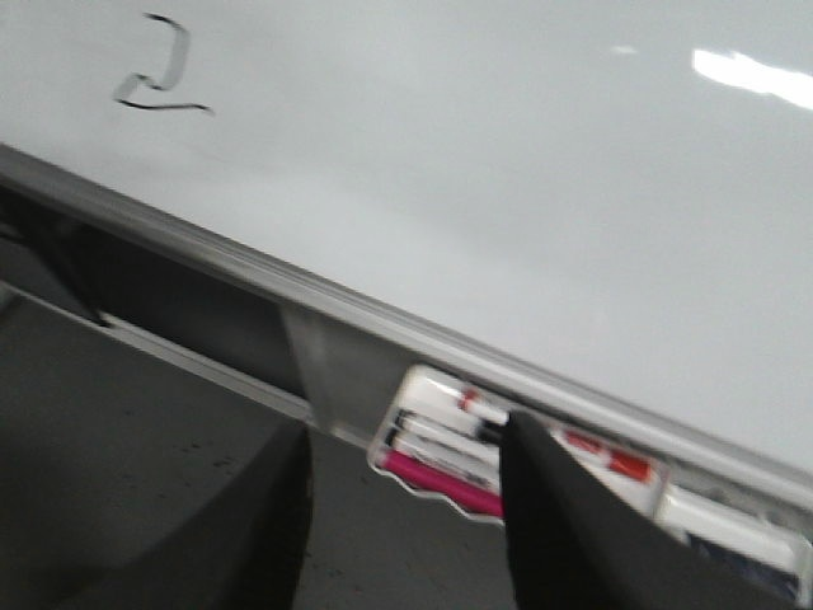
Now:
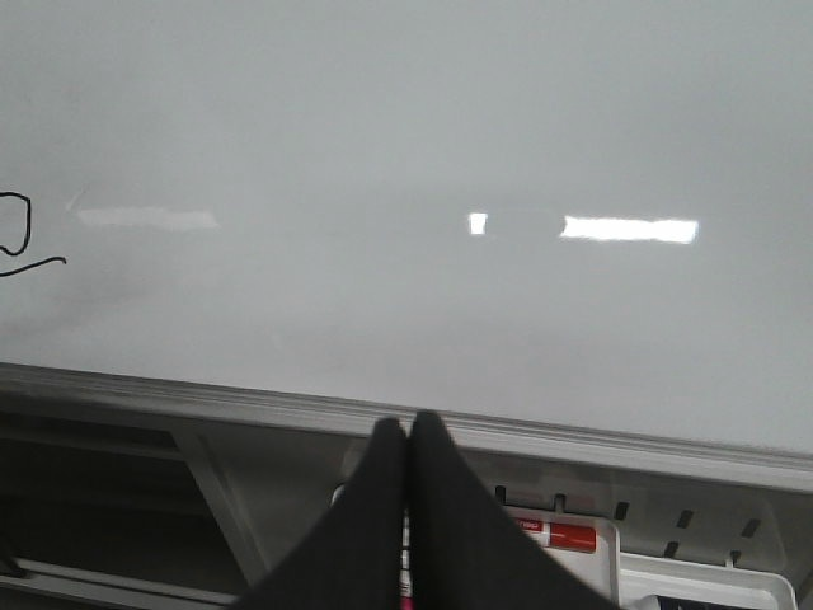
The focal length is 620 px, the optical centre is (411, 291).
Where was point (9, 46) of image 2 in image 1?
out of view
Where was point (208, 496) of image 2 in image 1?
[295, 335]
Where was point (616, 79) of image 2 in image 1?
out of view
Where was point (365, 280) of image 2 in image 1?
[524, 226]
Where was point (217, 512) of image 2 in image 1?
[300, 348]
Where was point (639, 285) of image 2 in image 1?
out of view
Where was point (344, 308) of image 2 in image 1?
[492, 248]
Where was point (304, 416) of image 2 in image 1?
[419, 338]
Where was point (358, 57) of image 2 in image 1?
out of view
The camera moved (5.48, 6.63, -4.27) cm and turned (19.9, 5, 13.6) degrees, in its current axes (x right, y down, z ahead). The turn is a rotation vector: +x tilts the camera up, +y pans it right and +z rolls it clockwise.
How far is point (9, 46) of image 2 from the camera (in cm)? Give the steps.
Match in image 1: out of view, so can't triangulate
Depth by eye ≈ 34.6 cm
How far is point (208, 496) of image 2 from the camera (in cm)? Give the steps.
Match in image 1: (295, 335)
Lens distortion: small
Corrected for the turn = (295, 335) rotated by (-19.9, -5, -13.6) degrees = (266, 606)
Shift in y = 606 - 496 = 110 px
Pixels from centre = 606 - 291 = 315 px
Depth = (focal length · move down - pixels from centre · move ahead) / shift = (620 · 6.63 - 315 · (-4.27)) / 110 = (4110.6 - (-1345.05)) / 110 = 5455.65 / 110 = 49.6 cm
